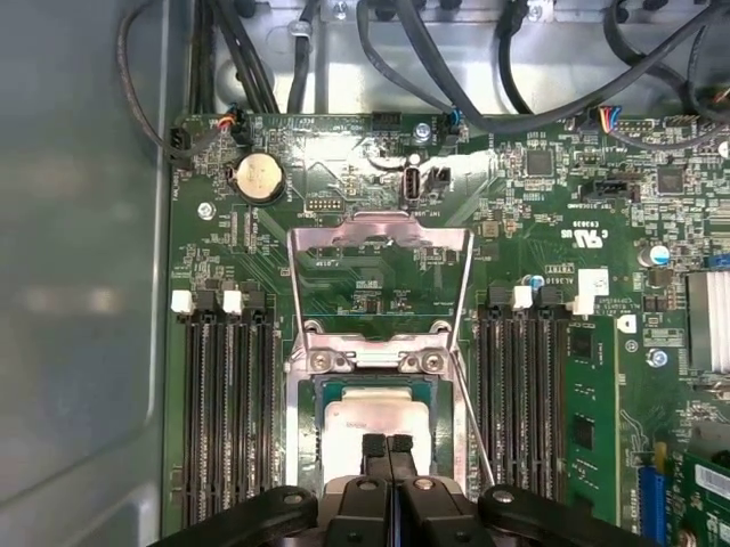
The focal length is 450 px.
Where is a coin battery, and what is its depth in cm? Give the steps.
Location: (259, 176)
Edge pixels: (243, 194), (277, 160)
Span in the image = √((277 − 243)² + (194 − 160)²) = 48 px
True span ≈ 2.0 cm
Distance = focal length × true span ÷ span in the image = 450 × 2.0 ÷ 48 = 18.8 cm
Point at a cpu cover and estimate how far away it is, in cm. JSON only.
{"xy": [340, 236], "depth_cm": 18.7}
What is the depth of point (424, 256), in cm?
19.6
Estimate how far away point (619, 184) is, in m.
0.189
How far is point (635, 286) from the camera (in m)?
0.195
